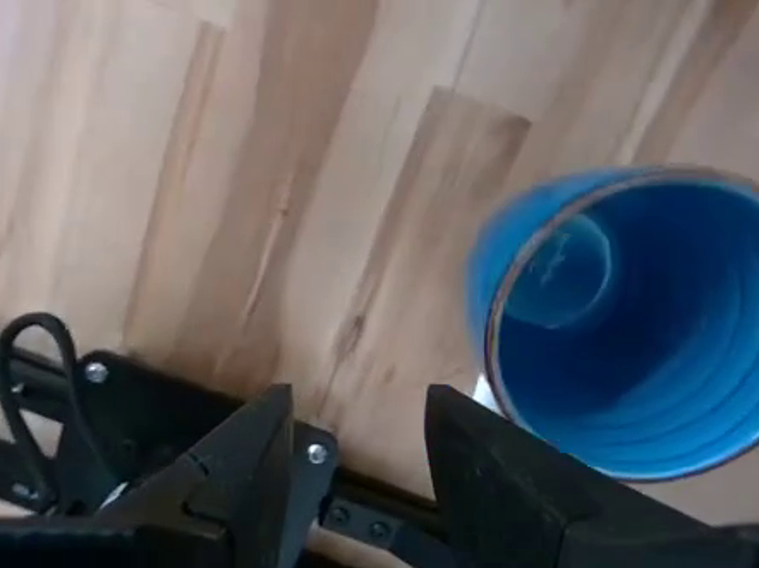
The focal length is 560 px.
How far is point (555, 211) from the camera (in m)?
0.142
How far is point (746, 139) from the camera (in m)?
0.223
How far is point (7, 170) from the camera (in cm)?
25.4
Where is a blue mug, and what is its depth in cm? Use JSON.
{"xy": [649, 280], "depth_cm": 22.0}
